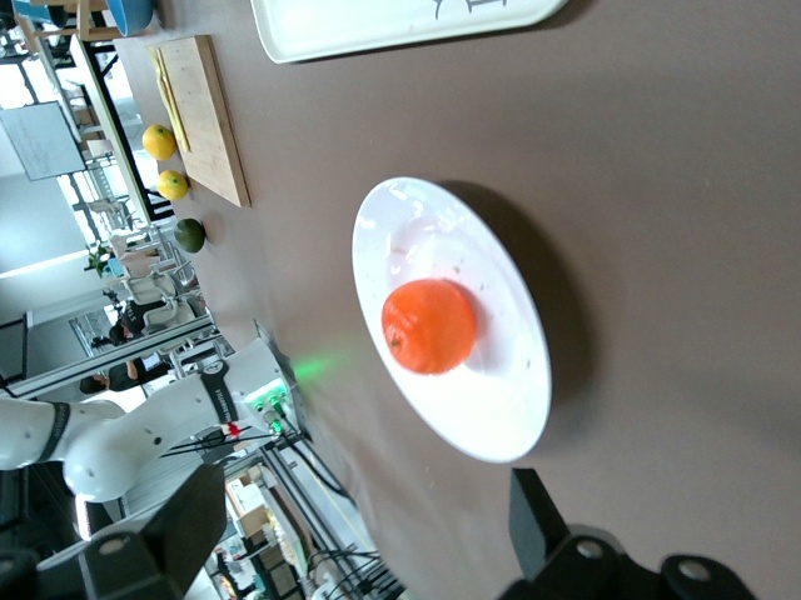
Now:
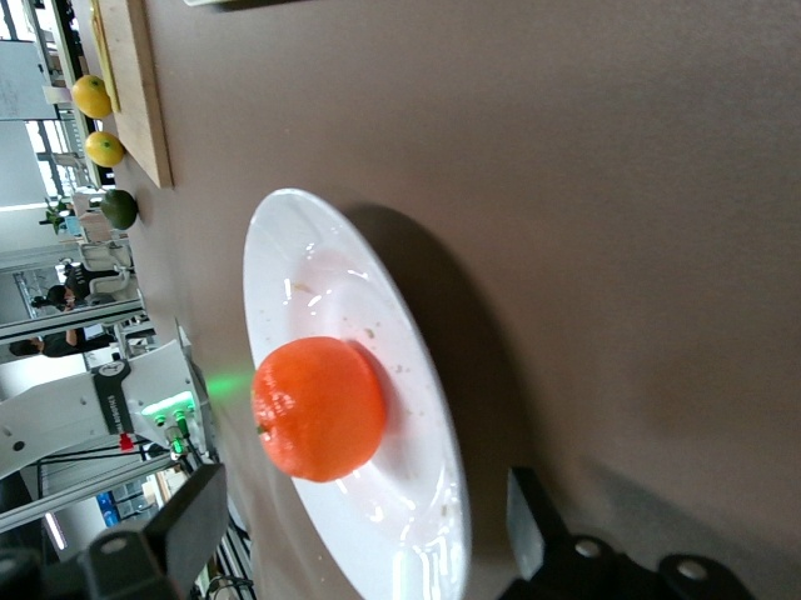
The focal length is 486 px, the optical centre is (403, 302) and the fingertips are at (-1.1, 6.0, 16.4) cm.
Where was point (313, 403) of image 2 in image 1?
[429, 316]
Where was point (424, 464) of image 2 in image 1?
[508, 349]
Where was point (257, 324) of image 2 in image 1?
[364, 286]
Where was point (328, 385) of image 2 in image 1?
[436, 305]
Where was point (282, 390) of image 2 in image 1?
[406, 312]
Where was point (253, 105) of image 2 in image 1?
[336, 127]
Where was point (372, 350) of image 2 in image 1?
[459, 281]
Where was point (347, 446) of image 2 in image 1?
[454, 345]
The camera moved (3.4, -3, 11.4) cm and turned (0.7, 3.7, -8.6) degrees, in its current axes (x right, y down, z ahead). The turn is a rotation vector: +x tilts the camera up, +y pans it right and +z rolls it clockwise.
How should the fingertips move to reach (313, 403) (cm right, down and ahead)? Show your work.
Match in image 1: (429, 316)
Lens distortion: small
Without the rotation = (429, 316) rotated by (-0.7, -3.7, 8.6) degrees = (395, 323)
Shift in x = 395 - 313 = 82 px
Pixels from centre = 395 - 403 = -8 px
Depth = (focal length * move right - pixels from centre * move ahead) / shift = (486 * 3.4 - (-8) * 11.4) / 82 = (1652.4 - (-91.2)) / 82 = 1743.6 / 82 = 21.3 cm
Right of the camera = (x - centre x) * depth / focal length = (313 - 403) * 21.3 / 486 = -3.9 cm
Down from the camera = (y - centre y) * depth / focal length = (403 - 302) * 21.3 / 486 = 4.4 cm
Offset = (right, down, depth) - fingertips = (-3.9, 4.4, 21.3) - (-1.1, 6.0, 16.4) = (-2.8, -1.6, 4.9) cm
Between the fingers? no
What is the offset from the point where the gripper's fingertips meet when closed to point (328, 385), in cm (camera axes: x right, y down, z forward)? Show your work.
Match in image 1: (436, 305)
Lens distortion: small
Without the rotation = (436, 305) rotated by (-0.7, -3.7, 8.6) degrees = (403, 313)
Shift in x = 403 - 328 = 75 px
Pixels from centre = 403 - 403 = 0 px
Depth = (focal length * move right - pixels from centre * move ahead) / shift = (486 * 3.4 - 0 * 11.4) / 75 = (1652.4 - 0) / 75 = 1652.4 / 75 = 22.0 cm
Right of the camera = (x - centre x) * depth / focal length = (328 - 403) * 22.0 / 486 = -3.4 cm
Down from the camera = (y - centre y) * depth / focal length = (385 - 302) * 22.0 / 486 = 3.8 cm
Offset = (right, down, depth) - fingertips = (-3.4, 3.8, 22.0) - (-1.1, 6.0, 16.4) = (-2.3, -2.2, 5.6) cm
Between the fingers? no
